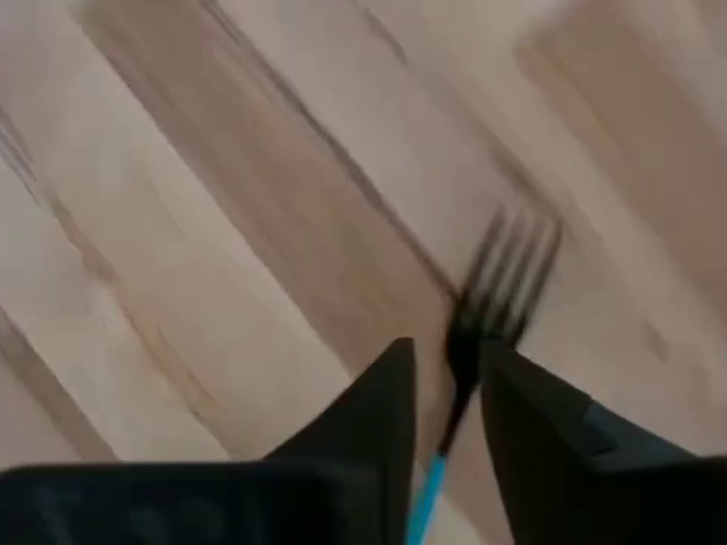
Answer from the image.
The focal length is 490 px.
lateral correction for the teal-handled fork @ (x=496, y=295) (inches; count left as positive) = -0.7
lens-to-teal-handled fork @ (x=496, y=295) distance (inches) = 6.0
